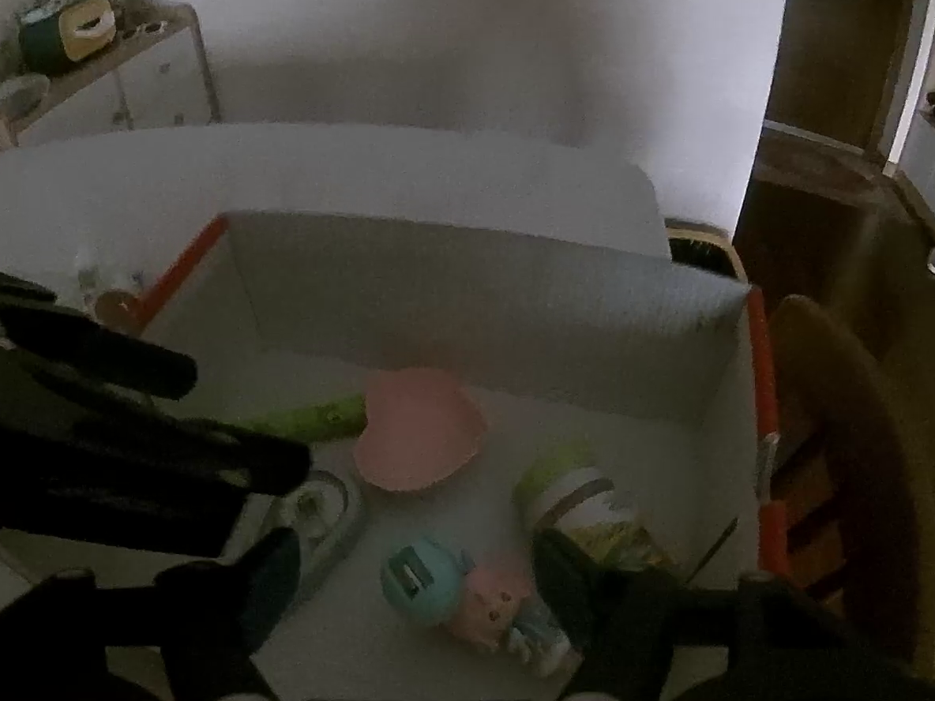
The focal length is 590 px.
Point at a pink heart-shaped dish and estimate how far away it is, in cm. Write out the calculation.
Location: (417, 436)
Opposite edges: (365, 420), (482, 445)
Span in the image = √((482 − 365)² + (445 − 420)²) = 120 px
True span ≈ 6.2 cm
Distance = focal length × true span ÷ span in the image = 590 × 6.2 ÷ 120 = 30.5 cm
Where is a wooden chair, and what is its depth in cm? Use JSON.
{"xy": [835, 433], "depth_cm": 31.1}
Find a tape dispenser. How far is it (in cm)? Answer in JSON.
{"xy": [321, 508], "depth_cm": 28.1}
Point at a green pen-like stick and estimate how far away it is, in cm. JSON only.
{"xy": [309, 417], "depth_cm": 31.7}
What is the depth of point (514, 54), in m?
1.042
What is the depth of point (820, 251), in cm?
162.9
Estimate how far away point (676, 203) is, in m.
1.192
